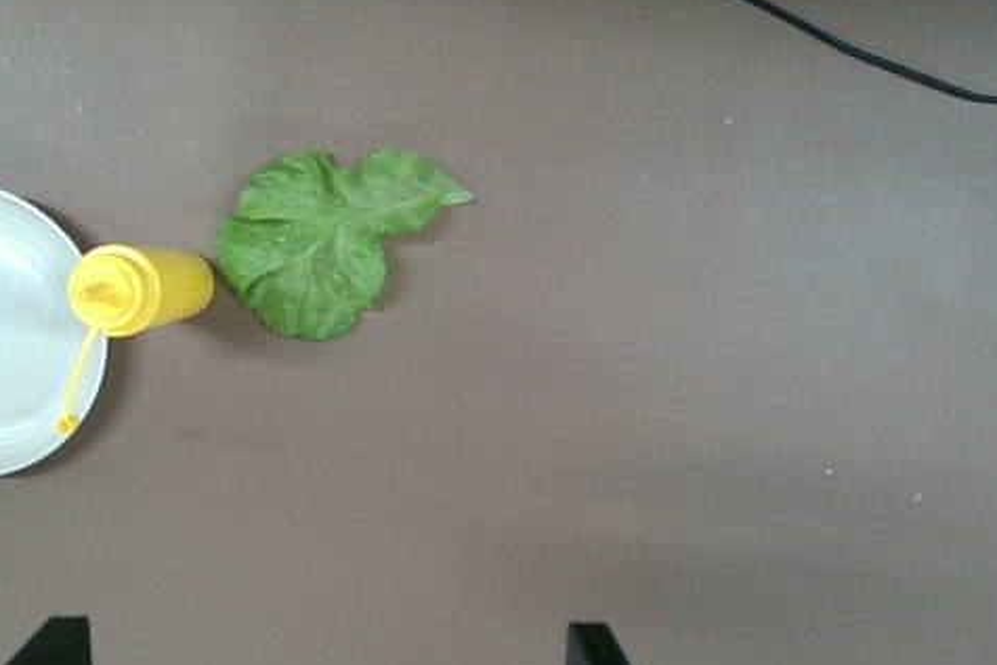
1. Reading the image from its left edge, does the yellow bottle at (x=131, y=288) come later than the green lettuce leaf?
No.
2. If the yellow bottle at (x=131, y=288) were pushed toward the right edge of the photo, would it get horizontally farther from the green lettuce leaf?
No.
